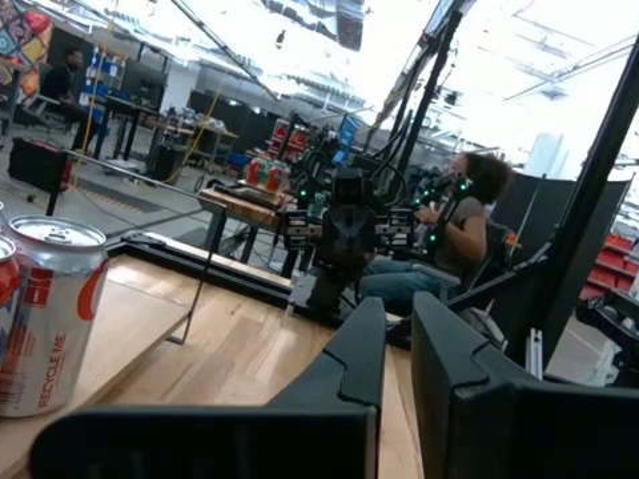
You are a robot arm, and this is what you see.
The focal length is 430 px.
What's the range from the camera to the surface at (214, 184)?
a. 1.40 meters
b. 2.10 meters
b.
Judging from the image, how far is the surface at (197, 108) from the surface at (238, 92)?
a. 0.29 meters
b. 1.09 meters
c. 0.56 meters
c.
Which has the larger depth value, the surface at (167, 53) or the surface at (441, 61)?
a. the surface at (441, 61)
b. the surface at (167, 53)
b.
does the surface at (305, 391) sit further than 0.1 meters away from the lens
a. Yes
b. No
b.
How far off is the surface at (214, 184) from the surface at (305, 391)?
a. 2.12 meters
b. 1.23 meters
a.
